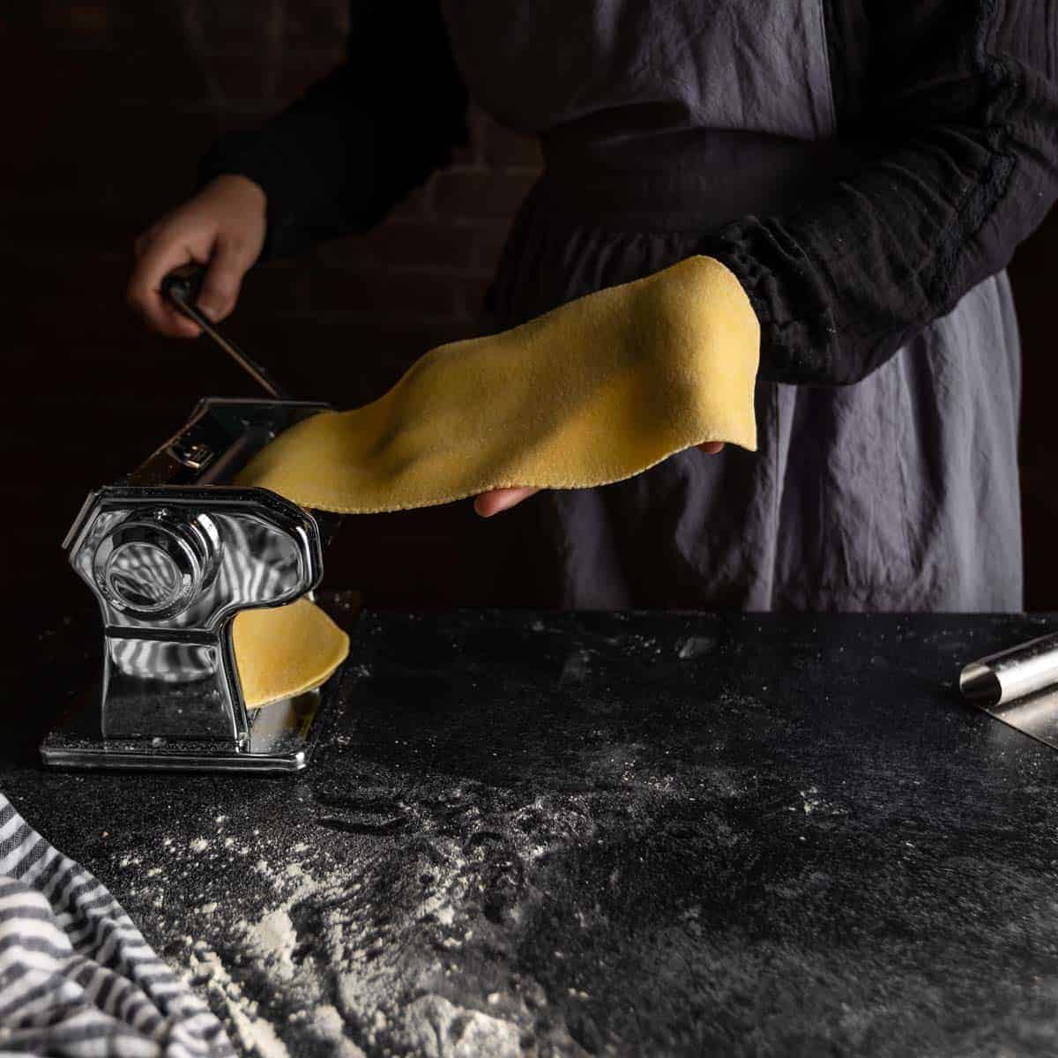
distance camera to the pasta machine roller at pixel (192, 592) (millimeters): 928
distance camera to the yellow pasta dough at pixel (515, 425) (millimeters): 951
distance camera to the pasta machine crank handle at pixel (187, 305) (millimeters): 1212
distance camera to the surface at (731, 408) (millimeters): 904
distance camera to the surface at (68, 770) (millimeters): 961
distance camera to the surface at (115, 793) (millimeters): 944
